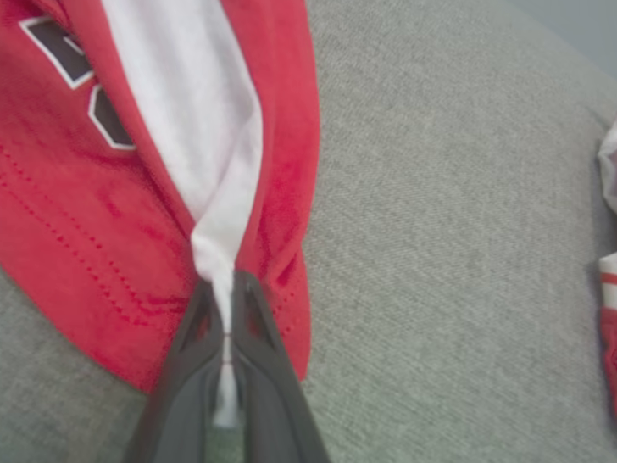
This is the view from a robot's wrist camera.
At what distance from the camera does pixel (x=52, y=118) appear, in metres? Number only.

0.084

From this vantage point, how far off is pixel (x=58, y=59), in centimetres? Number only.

8.5

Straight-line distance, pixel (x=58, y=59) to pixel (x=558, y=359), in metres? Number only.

0.155

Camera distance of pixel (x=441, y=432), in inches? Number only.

4.2

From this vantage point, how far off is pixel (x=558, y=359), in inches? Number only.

5.3

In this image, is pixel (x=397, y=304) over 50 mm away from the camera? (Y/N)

Y

